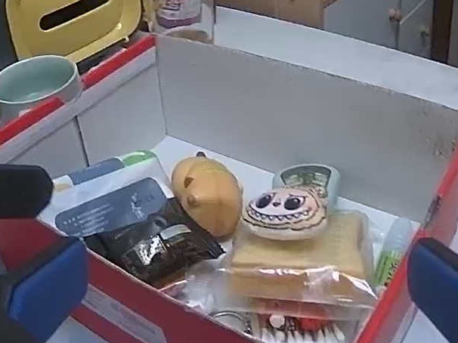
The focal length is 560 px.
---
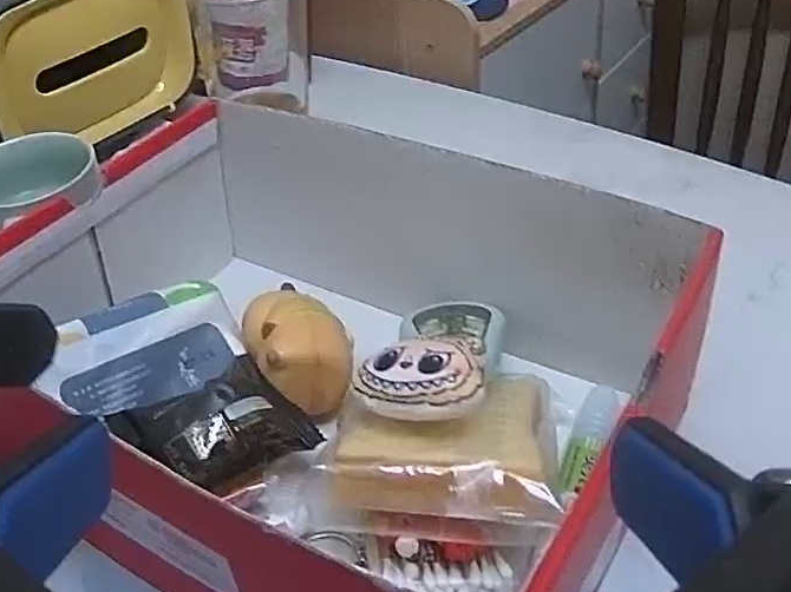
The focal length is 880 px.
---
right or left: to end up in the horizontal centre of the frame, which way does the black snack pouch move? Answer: right
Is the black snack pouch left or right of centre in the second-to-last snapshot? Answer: left
